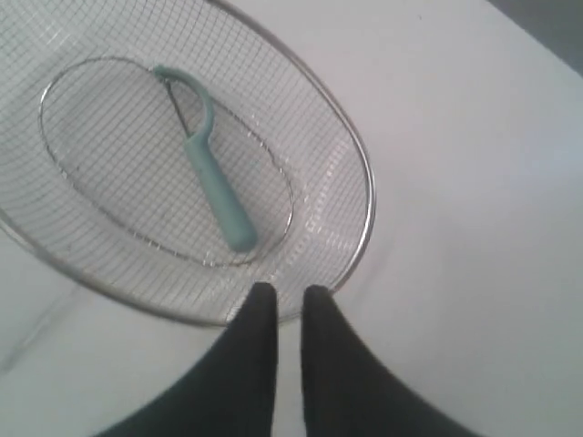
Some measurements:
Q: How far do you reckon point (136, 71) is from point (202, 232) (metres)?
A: I'd say 0.140 metres.
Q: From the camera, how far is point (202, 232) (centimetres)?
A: Close to 35.0 centimetres.
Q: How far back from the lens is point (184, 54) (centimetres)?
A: That's 36.5 centimetres.
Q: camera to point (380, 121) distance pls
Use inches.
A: Maybe 16.2 inches.
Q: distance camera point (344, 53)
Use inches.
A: I'd say 16.4 inches.
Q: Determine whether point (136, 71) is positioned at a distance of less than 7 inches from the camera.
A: No
